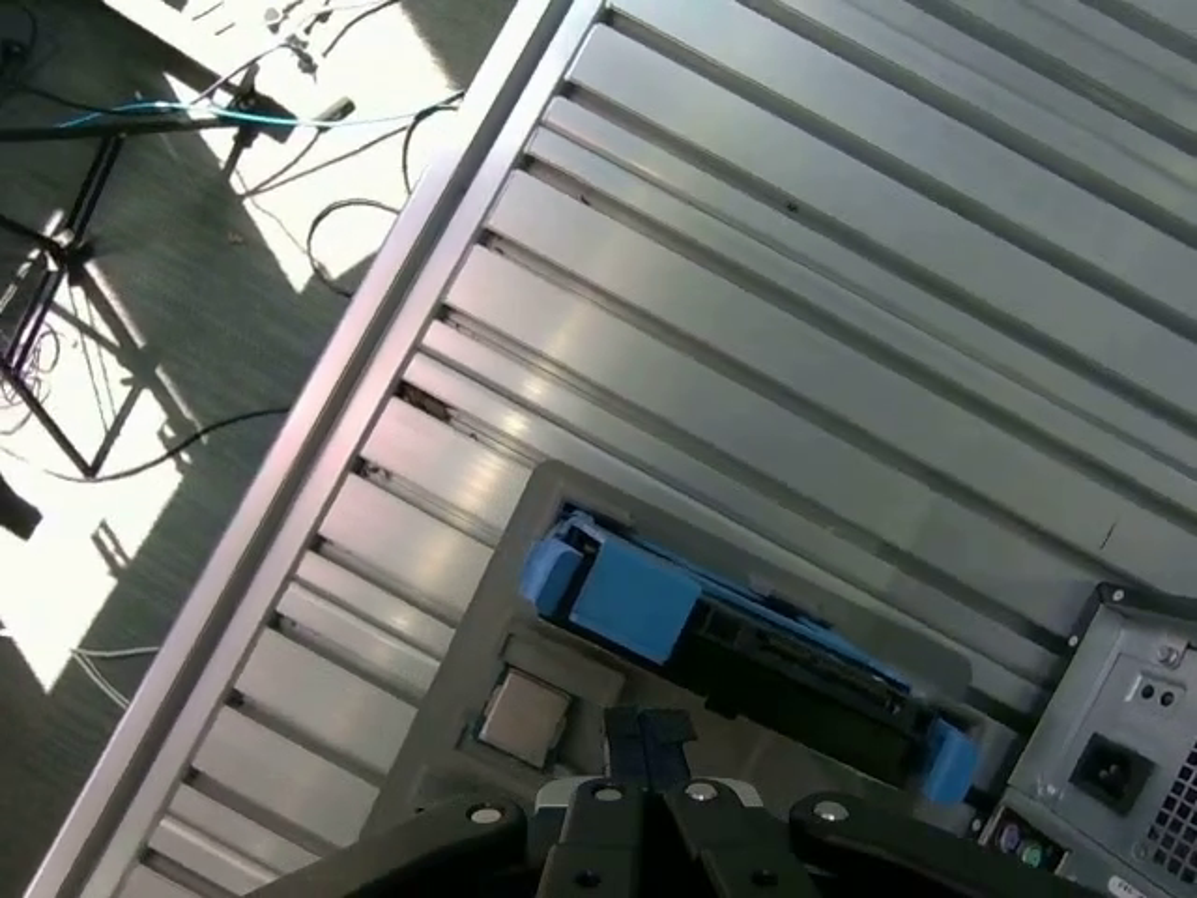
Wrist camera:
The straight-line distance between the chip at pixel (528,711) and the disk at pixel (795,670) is 6.5 inches.
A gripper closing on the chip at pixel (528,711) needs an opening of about 1.3 inches.
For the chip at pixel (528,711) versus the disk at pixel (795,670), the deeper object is the chip.
